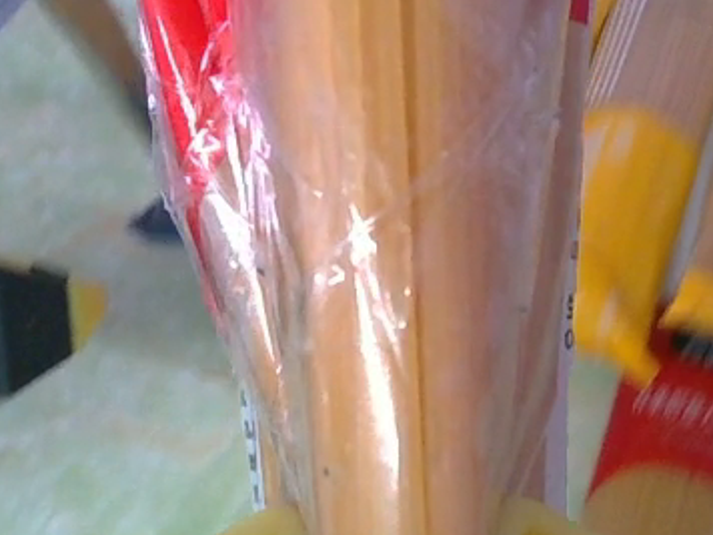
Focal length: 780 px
Compare the depth of the close red pack near (x=397, y=261) and the spot at (x=133, y=415); which is closer to the camera?
The close red pack near (x=397, y=261)

Tell me the depth offset from the spot at (x=315, y=147) to the spot at (x=599, y=301). Round it.
Roughly 0.32 m

Tell me how far into the scene the spot at (x=669, y=117) sits, measured from the camera. Round it.
Roughly 0.44 m

From the camera, how far is the spot at (x=625, y=173)? Round it.
Roughly 0.42 m

Estimate depth: the spot at (x=145, y=281). Round it.
Roughly 0.57 m

